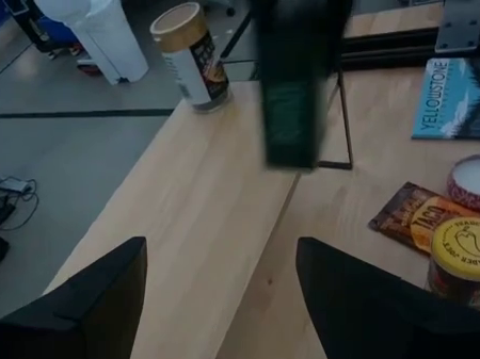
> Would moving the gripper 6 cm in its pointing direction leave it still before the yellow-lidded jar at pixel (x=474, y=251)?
Yes
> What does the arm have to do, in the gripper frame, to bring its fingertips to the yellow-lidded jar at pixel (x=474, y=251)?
Right: 19.5 cm, then down: 6.9 cm, then forward: 12.5 cm
